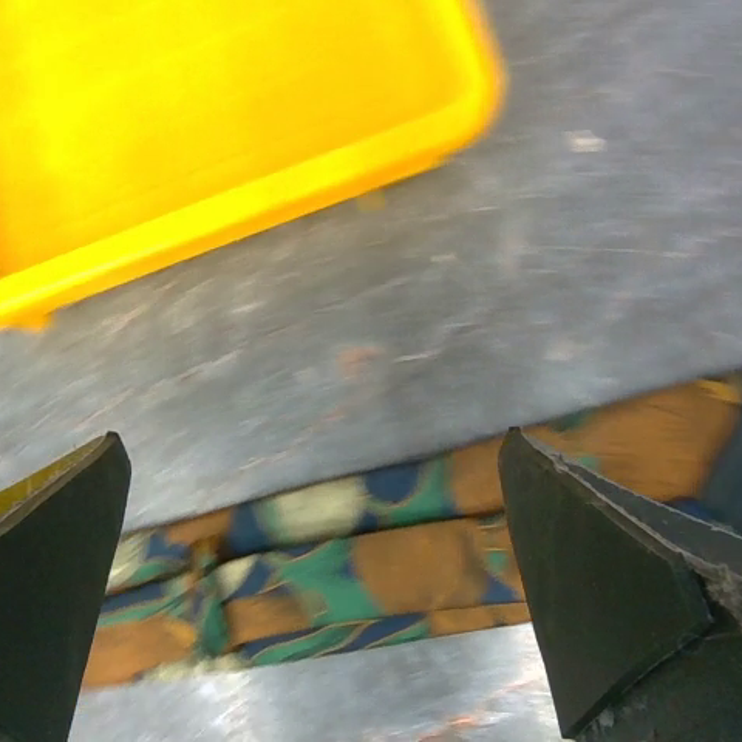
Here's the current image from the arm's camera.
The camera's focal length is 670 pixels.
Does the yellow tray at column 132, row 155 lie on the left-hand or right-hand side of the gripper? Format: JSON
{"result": "left"}
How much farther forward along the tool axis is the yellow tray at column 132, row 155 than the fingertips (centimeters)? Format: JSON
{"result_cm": 17.9}
